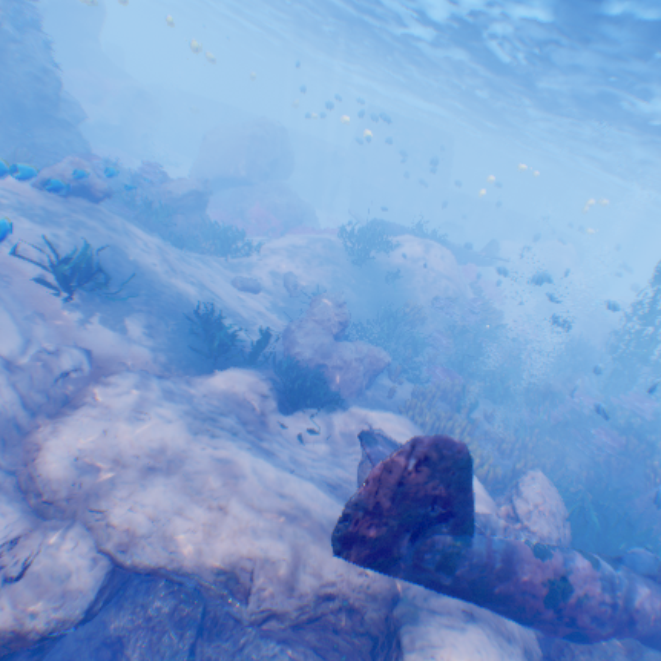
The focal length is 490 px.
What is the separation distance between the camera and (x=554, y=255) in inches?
1601

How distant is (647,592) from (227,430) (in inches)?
295

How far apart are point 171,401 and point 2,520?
9.76 ft

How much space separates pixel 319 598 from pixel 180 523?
2.33m

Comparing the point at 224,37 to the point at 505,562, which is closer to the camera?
the point at 505,562

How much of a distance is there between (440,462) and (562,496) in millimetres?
8165

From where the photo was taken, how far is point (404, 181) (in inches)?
1820

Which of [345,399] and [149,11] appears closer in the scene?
[345,399]

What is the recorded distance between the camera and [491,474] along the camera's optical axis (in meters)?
12.0

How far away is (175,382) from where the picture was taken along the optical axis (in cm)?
1039

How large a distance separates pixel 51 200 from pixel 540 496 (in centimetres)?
1371

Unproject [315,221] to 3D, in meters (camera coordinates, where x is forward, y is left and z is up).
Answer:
(33.42, 0.96, 7.49)

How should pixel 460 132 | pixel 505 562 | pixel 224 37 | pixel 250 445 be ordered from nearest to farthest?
1. pixel 505 562
2. pixel 250 445
3. pixel 460 132
4. pixel 224 37

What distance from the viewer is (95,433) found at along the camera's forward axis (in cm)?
820

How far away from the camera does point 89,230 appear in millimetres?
12459

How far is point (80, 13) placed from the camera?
32.0m

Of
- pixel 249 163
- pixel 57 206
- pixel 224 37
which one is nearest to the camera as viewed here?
pixel 57 206

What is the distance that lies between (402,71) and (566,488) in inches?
1289

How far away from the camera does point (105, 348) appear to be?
10.1 meters

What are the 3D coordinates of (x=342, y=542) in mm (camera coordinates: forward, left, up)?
(5645, -157, -2381)

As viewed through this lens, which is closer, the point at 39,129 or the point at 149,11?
the point at 39,129

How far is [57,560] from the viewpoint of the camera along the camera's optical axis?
22.8ft

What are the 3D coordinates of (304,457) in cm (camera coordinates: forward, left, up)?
(992, 49, -251)
